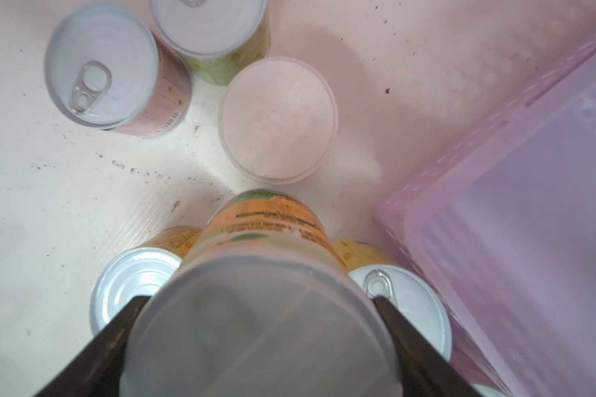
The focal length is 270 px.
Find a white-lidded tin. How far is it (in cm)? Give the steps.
Pixel: (117, 81)
Opposite edges: (70, 119), (154, 39)
Apparent size = √((154 - 70)² + (119 - 39)²) = 116 px
True size ≈ 7.2 cm
Depth = focal length × true size / apparent size = 270 × 7.2 / 116 = 16.8 cm
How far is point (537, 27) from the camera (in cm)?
21.1
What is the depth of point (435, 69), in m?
0.215
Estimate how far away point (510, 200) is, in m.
0.208
